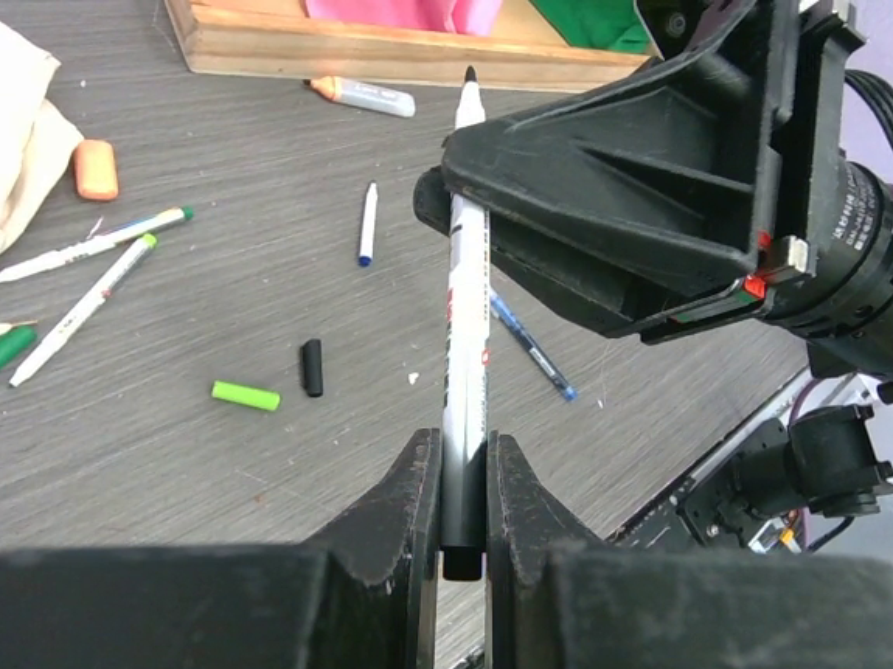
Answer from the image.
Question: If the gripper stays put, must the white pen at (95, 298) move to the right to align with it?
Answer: Yes

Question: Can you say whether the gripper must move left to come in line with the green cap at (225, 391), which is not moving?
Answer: Yes

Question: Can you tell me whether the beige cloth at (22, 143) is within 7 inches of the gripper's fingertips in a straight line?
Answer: No

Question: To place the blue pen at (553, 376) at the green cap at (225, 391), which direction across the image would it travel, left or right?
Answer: Left

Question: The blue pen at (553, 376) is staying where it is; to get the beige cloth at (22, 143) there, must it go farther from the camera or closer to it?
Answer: Farther

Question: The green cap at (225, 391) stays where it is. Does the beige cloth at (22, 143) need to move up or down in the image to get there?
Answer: Down

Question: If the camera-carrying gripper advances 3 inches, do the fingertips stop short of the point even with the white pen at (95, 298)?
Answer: Yes

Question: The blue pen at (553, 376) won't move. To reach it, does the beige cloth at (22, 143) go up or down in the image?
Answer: Down

